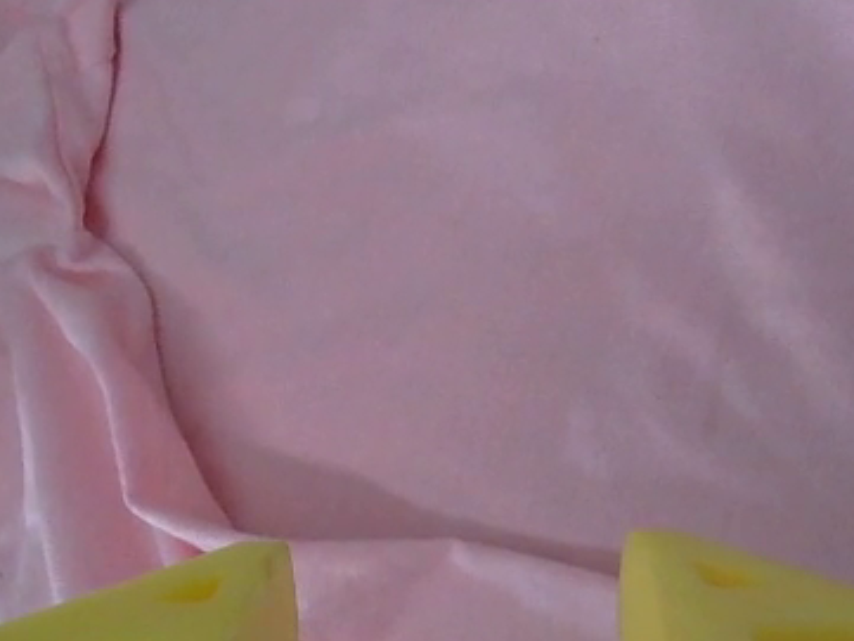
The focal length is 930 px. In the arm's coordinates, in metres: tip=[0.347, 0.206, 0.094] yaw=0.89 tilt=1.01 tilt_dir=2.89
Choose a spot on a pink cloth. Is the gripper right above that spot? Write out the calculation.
Pink cloth: pixel (637, 100)
Going straight down, the gripper lands at: (708, 606)
Error right in the picture ≈ -0.001 m
Error up in the picture ≈ 0.096 m
Picture right, in the arm's axes = (cos(yaw), sin(yaw)) = (cos(0.89), sin(0.89)) = (0.629, 0.777)
Picture up, in the arm's axes = (-sin(yaw), cos(yaw)) = (-0.777, 0.629)
Move = error right · picture right + error up · picture up = -0.001 · (0.629, 0.777) + 0.096 · (-0.777, 0.629) = (-0.075, 0.060) m
New position = tip + move = (0.347, 0.206) + (-0.075, 0.060) = (0.272, 0.266) m
Distance to move = √((-0.075)² + 0.060²) = 0.096 m
Lined up (within 0.02 m)? 0.096 ≥ 0.02, so no
